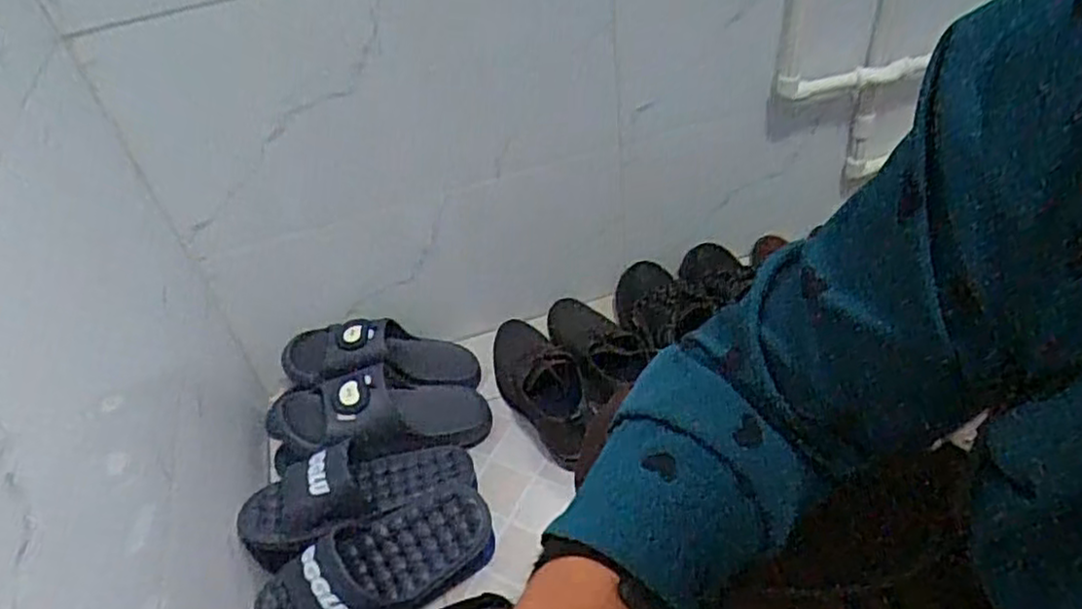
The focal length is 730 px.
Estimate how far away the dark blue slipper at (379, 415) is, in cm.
95.1
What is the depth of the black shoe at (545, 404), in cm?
102.7
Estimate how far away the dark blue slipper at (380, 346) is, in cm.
103.0
